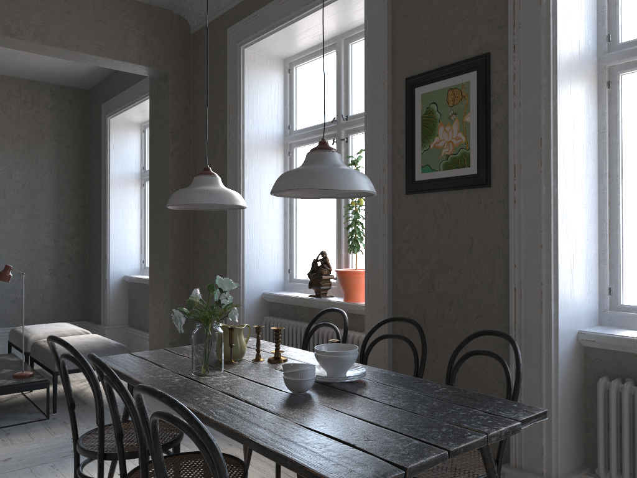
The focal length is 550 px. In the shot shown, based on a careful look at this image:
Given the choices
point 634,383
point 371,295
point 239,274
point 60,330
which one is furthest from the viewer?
point 60,330

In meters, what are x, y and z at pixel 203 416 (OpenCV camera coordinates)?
(-0.45, 0.57, 1.78)

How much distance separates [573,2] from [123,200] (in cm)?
562

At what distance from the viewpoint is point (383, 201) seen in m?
3.01

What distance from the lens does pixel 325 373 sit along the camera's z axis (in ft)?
7.36

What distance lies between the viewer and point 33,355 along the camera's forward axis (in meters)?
4.67

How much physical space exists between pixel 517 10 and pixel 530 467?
1957 millimetres

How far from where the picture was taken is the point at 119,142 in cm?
660

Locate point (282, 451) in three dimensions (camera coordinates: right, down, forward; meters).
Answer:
(-0.16, 0.56, 1.46)

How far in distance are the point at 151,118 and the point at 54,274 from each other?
3.05m

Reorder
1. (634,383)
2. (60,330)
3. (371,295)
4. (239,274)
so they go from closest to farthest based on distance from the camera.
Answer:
1. (634,383)
2. (371,295)
3. (239,274)
4. (60,330)

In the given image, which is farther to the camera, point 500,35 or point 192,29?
point 192,29

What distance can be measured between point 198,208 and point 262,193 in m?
1.50

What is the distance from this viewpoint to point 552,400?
2268 mm

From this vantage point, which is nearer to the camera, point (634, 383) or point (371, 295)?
point (634, 383)

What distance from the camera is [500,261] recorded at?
249cm

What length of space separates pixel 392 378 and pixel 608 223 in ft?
3.97

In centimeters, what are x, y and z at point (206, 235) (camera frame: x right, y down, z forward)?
(-115, -3, 466)

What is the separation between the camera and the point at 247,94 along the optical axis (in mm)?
4205

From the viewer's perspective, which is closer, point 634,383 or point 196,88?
point 634,383

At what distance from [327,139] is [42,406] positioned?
10.0 ft

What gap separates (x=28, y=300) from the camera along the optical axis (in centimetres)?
673

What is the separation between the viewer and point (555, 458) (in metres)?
2.28
